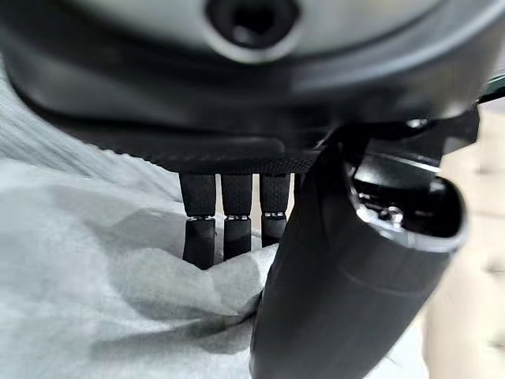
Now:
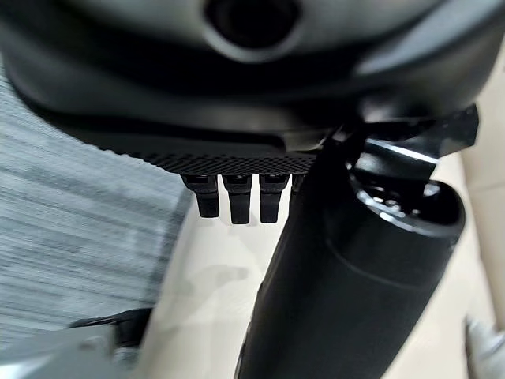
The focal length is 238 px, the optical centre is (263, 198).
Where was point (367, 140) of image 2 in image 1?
moved
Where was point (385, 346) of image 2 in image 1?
on the gripper
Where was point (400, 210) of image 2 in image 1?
on the gripper
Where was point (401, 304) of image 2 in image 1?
on the gripper
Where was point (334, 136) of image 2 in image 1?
on the gripper
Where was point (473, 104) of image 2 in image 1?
on the gripper
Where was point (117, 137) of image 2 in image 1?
on the gripper
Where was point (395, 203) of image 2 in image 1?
on the gripper
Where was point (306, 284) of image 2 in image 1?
on the gripper
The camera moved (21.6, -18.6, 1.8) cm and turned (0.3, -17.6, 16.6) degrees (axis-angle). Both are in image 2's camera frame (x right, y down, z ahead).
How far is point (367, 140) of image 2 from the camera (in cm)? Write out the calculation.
In image 1: it moved, so can't triangulate
Estimated depth ≈ 6.2 cm
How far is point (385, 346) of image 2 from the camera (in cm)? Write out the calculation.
In image 1: it moves with the camera, so can't triangulate
Estimated depth ≈ 7.5 cm
